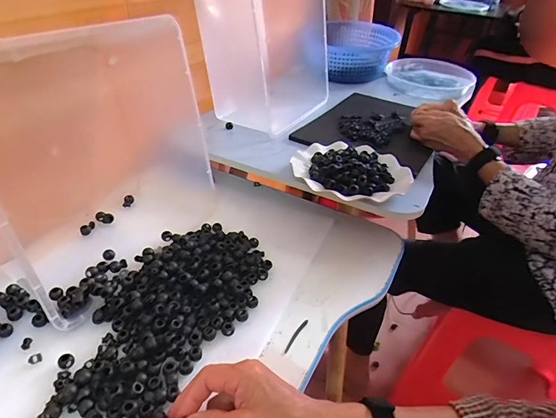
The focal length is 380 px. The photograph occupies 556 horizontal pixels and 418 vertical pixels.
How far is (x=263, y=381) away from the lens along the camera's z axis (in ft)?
1.104

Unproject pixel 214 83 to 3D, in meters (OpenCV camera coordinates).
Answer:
(-0.128, -0.252, 0.768)

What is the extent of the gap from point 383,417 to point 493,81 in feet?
6.636

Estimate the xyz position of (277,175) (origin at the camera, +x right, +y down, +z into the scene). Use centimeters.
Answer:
(-0.2, -5.6, 63.2)

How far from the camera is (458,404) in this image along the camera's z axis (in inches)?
14.29

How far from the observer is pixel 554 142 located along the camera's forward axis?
78.5cm

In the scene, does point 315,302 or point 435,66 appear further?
point 435,66

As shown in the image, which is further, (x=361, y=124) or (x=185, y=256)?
(x=361, y=124)

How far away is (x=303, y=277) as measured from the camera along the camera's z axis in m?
0.534

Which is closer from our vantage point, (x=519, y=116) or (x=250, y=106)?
(x=250, y=106)

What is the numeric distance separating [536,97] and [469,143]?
1.377 metres

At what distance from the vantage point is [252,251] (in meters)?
0.556

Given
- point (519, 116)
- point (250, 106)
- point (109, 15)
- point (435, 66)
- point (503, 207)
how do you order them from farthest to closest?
point (519, 116) > point (435, 66) > point (250, 106) > point (503, 207) > point (109, 15)

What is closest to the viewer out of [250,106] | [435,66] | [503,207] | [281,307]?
[281,307]

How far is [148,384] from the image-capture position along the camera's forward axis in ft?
1.271

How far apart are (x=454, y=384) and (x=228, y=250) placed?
39.54 inches

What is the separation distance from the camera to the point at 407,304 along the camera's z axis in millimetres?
1261

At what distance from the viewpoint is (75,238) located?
0.560 metres

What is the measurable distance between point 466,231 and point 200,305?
0.778 meters

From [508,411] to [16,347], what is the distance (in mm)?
503

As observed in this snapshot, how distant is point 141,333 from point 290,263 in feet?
0.715

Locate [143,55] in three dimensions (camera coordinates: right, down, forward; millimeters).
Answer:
(-191, -218, 543)

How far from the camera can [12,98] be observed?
1.632 feet
